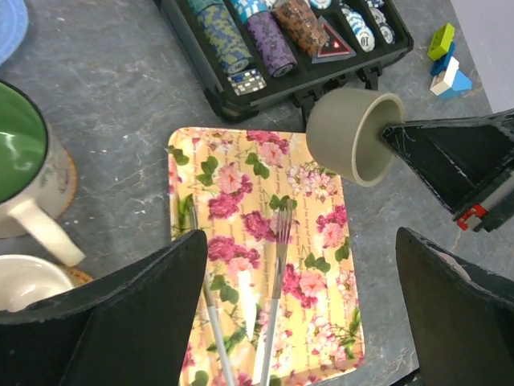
Swinging the camera left or right would put the green-lined mug closer to the centre of view. Which is it? left
To bring the green-lined mug to the middle of the view, should the image content be dragged left or right? right
